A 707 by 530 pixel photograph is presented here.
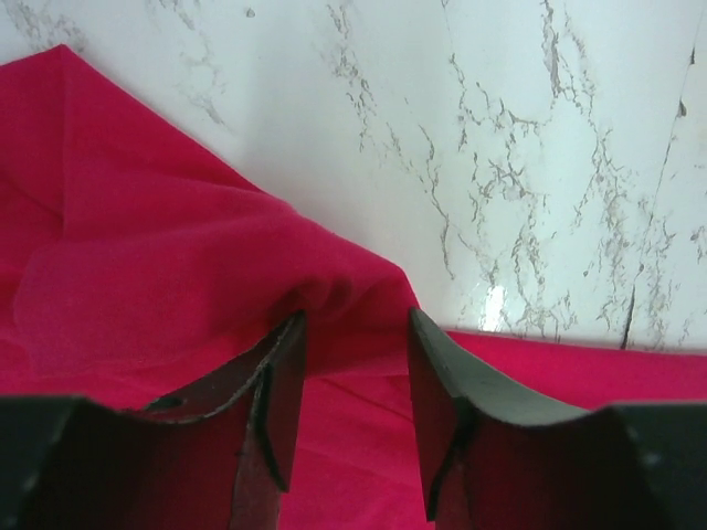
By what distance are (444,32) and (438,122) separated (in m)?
0.037

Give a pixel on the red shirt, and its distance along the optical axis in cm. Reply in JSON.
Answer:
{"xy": [166, 254], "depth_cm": 14.6}

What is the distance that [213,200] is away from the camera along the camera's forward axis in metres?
0.156

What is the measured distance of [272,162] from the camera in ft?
0.565

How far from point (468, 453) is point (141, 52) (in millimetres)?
167

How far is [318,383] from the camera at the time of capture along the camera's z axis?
0.617 ft

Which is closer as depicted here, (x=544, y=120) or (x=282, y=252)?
(x=282, y=252)

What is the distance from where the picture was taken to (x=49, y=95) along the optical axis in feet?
0.481

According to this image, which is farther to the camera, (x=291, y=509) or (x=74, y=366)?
(x=291, y=509)

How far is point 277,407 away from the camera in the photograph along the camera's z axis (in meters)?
0.095

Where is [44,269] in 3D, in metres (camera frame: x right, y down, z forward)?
(-0.108, 0.001, 0.146)

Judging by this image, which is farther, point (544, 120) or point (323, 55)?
point (544, 120)

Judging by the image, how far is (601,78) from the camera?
0.206m

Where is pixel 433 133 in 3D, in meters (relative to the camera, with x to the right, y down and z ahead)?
(0.032, -0.058, 0.188)

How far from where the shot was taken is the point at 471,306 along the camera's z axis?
0.208 metres

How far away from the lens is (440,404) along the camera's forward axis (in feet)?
0.286

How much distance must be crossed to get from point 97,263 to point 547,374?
0.679 ft

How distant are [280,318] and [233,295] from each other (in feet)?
0.074
